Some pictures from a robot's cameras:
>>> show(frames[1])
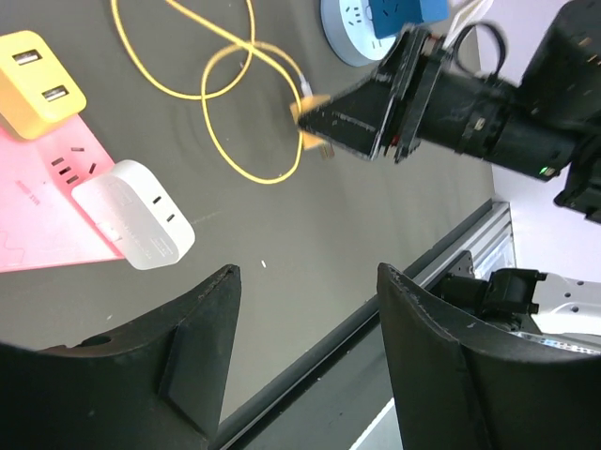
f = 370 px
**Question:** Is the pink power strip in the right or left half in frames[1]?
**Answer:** left

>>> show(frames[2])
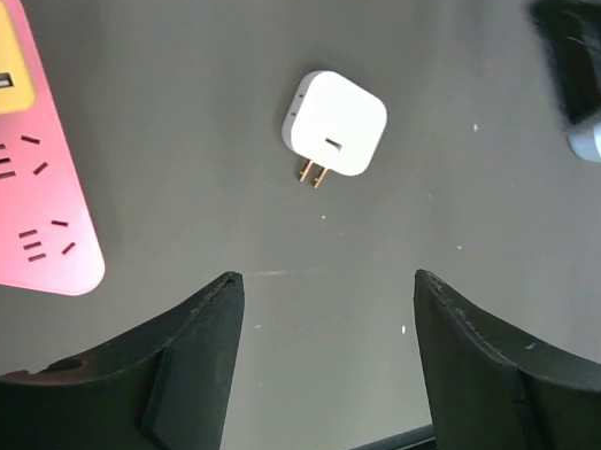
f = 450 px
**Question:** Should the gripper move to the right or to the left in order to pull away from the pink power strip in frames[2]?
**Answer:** right

